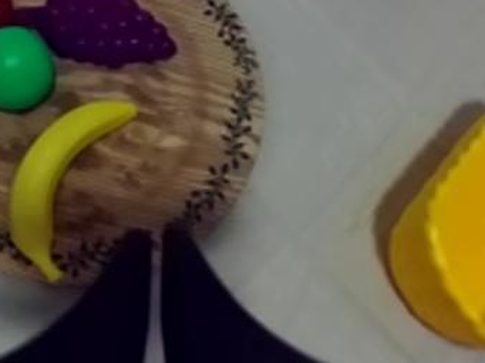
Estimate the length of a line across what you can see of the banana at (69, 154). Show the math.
True size ≈ 12.4 cm
Endpoints: (24, 254), (95, 101)
Size in pixels = √((95 − 24)² + (254 − 101)²) = 169 px
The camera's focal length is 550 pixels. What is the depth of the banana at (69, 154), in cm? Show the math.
Distance from the camera = focal length × true size ÷ size in pixels = 550 × 12.4 ÷ 169 = 40.4 cm
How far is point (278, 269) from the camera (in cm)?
42.8
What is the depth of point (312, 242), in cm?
43.8
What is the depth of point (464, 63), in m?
0.504
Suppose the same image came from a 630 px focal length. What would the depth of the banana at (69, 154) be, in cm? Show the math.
Distance from the camera = focal length × true size ÷ size in pixels = 630 × 12.4 ÷ 169 = 46.2 cm
